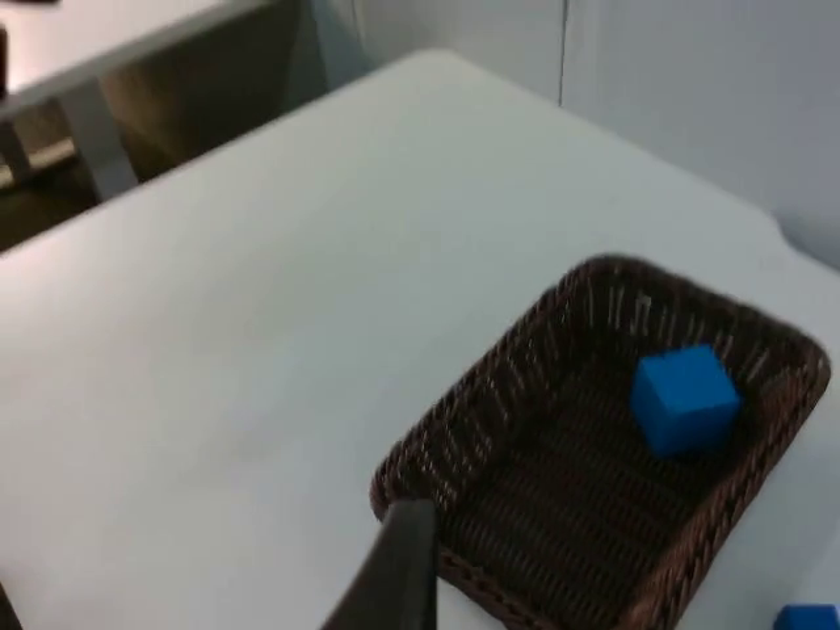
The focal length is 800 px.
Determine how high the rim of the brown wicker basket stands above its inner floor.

~5.9 cm.

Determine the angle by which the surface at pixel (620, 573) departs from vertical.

~89°.

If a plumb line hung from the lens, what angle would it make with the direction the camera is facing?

~45°.

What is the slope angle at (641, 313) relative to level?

~69°.

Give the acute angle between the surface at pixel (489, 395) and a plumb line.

~18°.

